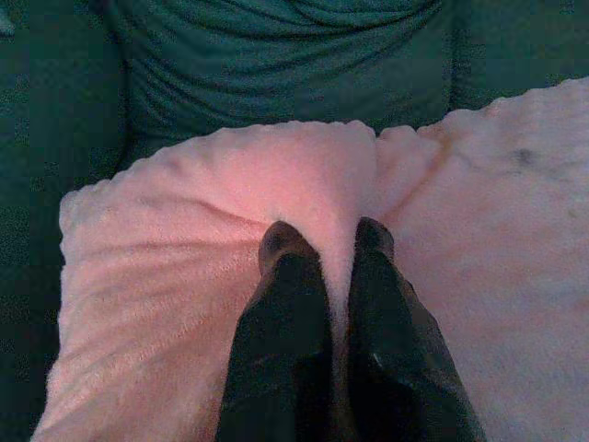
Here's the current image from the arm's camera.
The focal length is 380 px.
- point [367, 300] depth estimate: 0.064 m
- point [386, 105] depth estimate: 0.552 m
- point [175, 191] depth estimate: 0.133 m
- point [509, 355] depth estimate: 0.082 m
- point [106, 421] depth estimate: 0.078 m
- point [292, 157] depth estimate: 0.102 m
